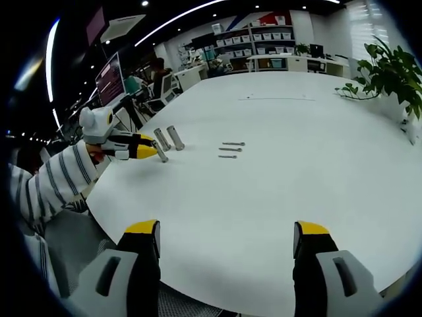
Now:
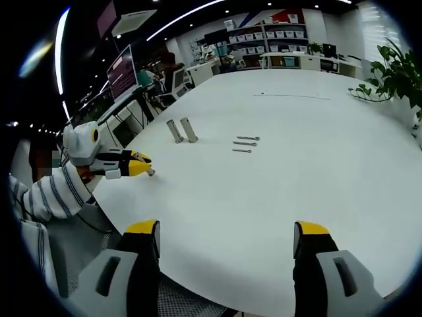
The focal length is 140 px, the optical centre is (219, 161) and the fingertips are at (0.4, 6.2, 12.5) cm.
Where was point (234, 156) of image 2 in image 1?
[221, 162]
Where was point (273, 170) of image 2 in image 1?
[259, 173]
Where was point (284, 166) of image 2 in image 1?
[270, 170]
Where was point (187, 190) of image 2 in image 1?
[177, 196]
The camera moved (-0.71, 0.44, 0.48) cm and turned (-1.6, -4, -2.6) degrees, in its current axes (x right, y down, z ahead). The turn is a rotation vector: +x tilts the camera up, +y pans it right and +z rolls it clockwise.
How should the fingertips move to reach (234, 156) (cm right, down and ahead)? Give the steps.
Match in image 1: (221, 162)
Lens distortion: small
Without the rotation = (221, 162) rotated by (1.6, 4, 2.6) degrees = (231, 158)
Disparity in x = 231 - 234 = -3 px, too small to triangulate
Depth by eye ~ 27.2 cm
Right of the camera = (x - centre x) * depth / focal length = (234 - 219) * 27.2 / 140 = 2.9 cm
Down from the camera = (y - centre y) * depth / focal length = (156 - 161) * 27.2 / 140 = -1.0 cm
Offset = (right, down, depth) - fingertips = (2.9, -1.0, 27.2) - (0.4, 6.2, 12.5) = (2.5, -7.2, 14.7) cm
Between the fingers? no
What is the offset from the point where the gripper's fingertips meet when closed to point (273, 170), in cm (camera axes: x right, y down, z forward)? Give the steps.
Match in image 1: (259, 173)
Lens distortion: small
Without the rotation = (259, 173) rotated by (1.6, 4, 2.6) degrees = (269, 171)
Disparity in x = 269 - 273 = -4 px, too small to triangulate
Depth by eye ~ 22.4 cm
Right of the camera ~ 9.0 cm
Down from the camera ~ 1.4 cm
Offset = (right, down, depth) - fingertips = (9.0, 1.4, 22.4) - (0.4, 6.2, 12.5) = (8.6, -4.8, 9.9) cm
Between the fingers? no
